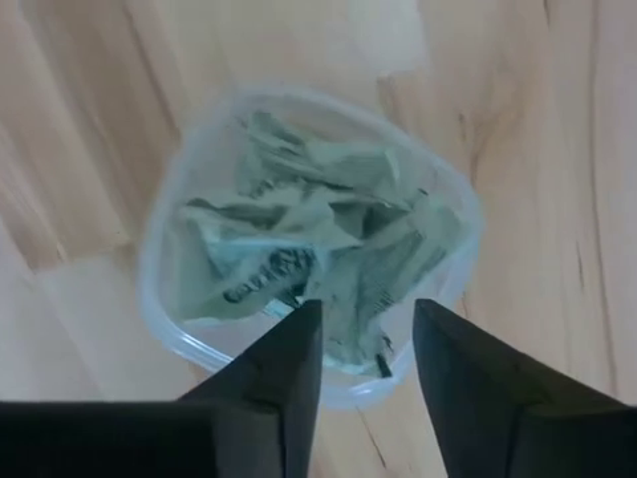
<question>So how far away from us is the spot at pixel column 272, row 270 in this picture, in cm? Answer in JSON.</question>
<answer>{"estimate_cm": 12.4}</answer>
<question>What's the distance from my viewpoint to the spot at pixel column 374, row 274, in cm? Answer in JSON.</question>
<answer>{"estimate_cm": 12.4}</answer>
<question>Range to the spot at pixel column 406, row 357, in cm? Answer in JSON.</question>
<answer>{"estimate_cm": 19.1}</answer>
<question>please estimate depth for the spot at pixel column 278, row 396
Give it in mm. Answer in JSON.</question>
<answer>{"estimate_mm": 61}</answer>
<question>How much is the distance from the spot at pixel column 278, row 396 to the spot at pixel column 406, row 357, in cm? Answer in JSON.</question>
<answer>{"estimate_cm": 14.2}</answer>
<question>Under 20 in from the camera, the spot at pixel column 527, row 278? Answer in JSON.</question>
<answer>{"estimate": true}</answer>
